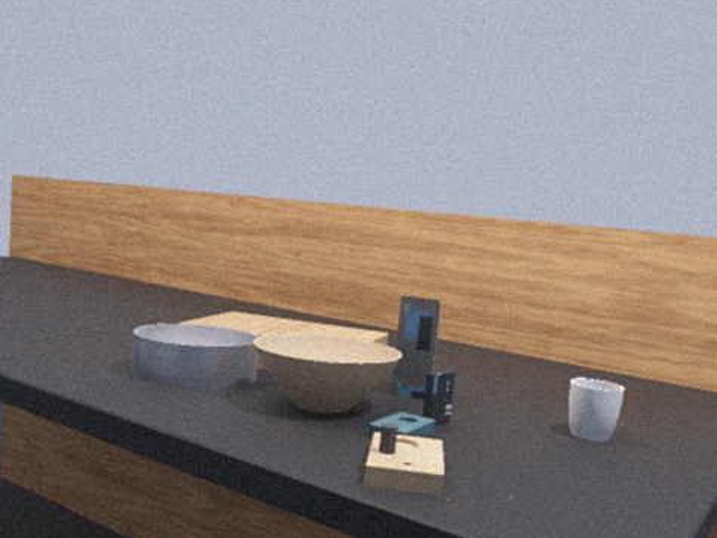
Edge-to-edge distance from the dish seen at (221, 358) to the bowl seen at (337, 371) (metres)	0.033
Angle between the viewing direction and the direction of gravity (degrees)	86
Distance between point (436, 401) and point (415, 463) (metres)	0.172
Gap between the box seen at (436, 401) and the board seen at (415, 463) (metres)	0.095
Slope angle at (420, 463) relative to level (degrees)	1
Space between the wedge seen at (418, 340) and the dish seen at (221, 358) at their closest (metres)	0.156
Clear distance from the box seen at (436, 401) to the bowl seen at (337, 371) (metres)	0.033
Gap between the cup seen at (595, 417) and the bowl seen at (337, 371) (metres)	0.175
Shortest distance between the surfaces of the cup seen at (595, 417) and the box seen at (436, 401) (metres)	0.119
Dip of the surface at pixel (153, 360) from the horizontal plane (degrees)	90
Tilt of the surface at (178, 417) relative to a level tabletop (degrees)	0
